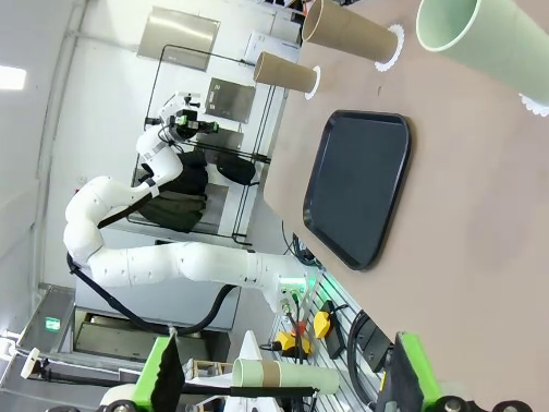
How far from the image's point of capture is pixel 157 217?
164.87 inches

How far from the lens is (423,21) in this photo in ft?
1.052

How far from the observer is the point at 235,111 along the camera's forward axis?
4491mm

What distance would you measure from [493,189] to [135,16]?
4612 mm

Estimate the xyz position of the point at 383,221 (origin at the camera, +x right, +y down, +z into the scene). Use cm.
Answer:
(16.5, 2.3, 58.0)

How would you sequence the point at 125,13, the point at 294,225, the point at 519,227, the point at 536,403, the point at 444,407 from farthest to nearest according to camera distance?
the point at 125,13
the point at 294,225
the point at 519,227
the point at 536,403
the point at 444,407

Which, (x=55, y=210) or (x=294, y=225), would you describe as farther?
(x=55, y=210)

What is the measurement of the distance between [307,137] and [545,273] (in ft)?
2.466

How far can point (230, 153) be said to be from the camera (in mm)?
4323

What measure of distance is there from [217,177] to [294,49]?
1776mm

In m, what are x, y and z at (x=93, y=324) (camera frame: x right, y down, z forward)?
(-2.532, 1.607, 4.914)

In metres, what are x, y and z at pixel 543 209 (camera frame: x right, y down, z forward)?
(0.267, -0.001, 0.330)

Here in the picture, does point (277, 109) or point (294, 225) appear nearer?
point (294, 225)

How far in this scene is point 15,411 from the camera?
2609 millimetres

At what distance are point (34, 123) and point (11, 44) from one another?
1110 mm

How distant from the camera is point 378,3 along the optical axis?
29.29 inches

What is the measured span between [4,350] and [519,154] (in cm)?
417.6

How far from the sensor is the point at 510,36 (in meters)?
0.261

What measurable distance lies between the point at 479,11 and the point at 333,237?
1.821 ft

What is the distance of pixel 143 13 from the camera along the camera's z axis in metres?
4.035

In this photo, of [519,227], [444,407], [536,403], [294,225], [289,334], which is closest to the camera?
[444,407]

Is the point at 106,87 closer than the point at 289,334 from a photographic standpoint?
No

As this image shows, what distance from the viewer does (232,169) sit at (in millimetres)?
4270
